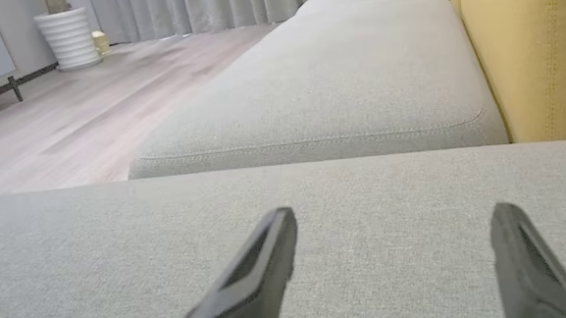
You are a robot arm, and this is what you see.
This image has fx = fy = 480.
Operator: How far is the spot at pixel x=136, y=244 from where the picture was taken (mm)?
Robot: 413
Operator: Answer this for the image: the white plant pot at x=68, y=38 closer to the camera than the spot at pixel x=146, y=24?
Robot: Yes
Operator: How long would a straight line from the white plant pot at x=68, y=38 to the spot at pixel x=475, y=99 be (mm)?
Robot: 3451
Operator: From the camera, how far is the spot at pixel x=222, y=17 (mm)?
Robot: 4127
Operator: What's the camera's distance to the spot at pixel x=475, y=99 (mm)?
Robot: 669
